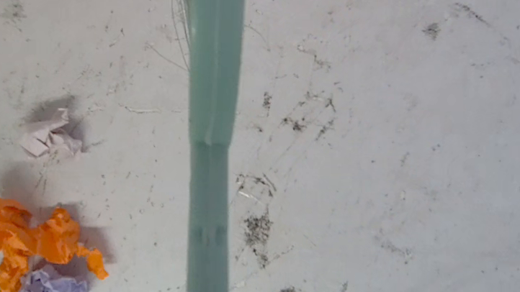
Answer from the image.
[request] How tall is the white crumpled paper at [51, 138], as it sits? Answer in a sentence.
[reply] It stands 17 mm high.
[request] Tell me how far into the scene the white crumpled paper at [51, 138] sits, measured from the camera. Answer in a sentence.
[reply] It's roughly 273 mm from the lens.
